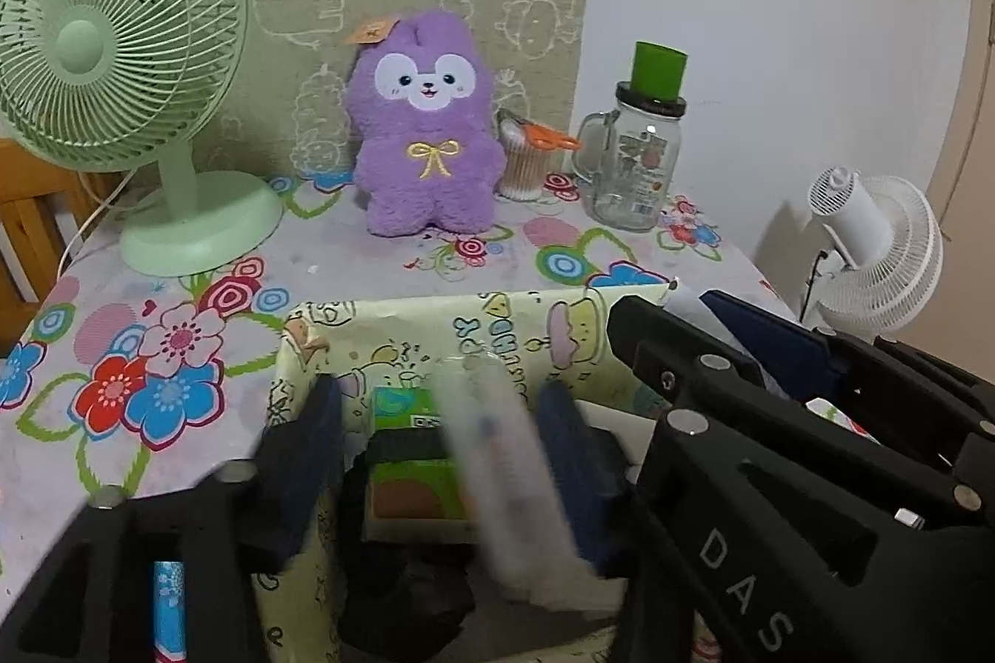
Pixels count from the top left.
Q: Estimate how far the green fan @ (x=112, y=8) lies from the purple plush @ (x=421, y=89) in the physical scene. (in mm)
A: 262 millimetres
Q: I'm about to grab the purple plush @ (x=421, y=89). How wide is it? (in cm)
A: 12.0 centimetres
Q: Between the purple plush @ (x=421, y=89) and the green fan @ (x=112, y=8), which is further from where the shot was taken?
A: The purple plush
